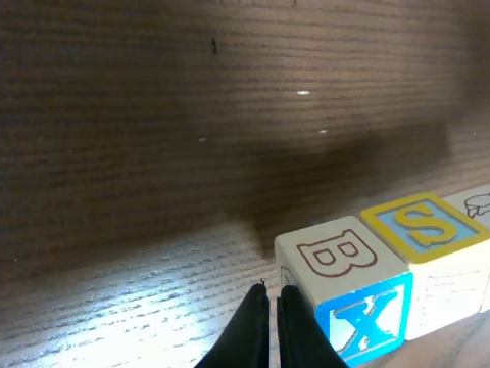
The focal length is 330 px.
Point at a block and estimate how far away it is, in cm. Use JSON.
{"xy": [352, 279], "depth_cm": 8.5}
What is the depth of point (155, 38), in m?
0.103
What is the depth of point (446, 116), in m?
0.174
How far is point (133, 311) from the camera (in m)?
0.110
